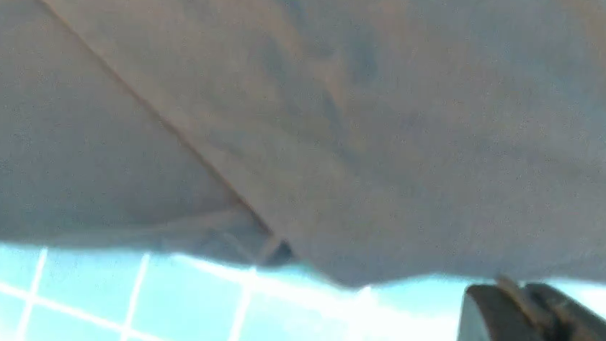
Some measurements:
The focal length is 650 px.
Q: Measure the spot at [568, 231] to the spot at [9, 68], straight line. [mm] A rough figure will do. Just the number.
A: 256
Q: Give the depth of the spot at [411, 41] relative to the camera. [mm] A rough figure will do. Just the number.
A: 273
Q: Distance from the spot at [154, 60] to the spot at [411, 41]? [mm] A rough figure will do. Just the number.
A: 113
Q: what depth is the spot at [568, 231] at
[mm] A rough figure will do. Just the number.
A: 261
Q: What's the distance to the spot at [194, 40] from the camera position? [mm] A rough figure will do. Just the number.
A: 288
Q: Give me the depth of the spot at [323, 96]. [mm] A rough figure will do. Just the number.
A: 278
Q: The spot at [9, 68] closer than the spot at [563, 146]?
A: No.
